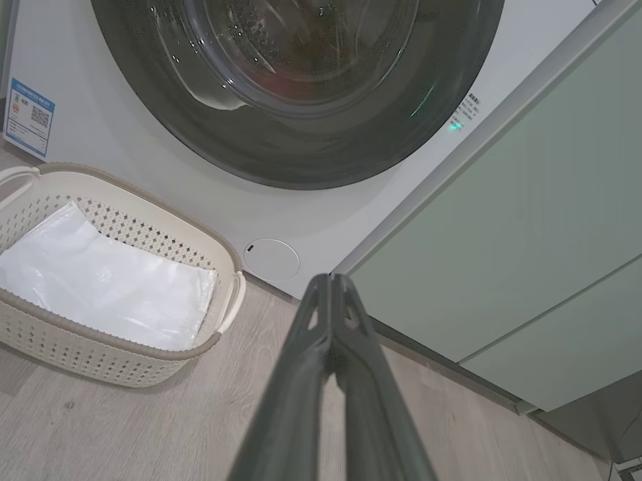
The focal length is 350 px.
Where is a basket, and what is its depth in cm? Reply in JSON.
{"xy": [68, 345], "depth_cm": 37.6}
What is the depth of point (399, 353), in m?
0.914
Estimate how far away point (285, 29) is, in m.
0.471
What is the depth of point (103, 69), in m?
0.481
